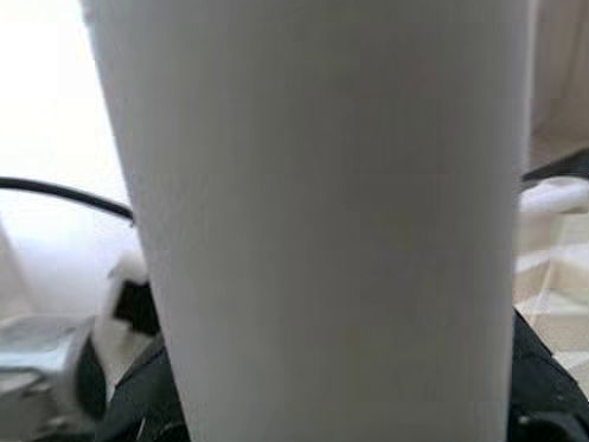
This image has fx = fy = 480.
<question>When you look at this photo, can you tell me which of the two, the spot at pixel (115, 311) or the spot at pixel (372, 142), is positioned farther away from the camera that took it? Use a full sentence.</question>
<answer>Between the spot at pixel (115, 311) and the spot at pixel (372, 142), the one lying at greater depth is the spot at pixel (115, 311).</answer>
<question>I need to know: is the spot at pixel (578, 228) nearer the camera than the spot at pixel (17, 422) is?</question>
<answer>nope</answer>
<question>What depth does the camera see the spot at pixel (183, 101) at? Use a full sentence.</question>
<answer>The spot at pixel (183, 101) has a depth from the camera of 47 mm.</answer>
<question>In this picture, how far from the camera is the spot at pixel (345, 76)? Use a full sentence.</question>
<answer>Measured from the camera, the spot at pixel (345, 76) is 45 mm away.</answer>
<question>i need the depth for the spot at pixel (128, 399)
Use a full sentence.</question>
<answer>Measured from the camera, the spot at pixel (128, 399) is 64 mm away.</answer>
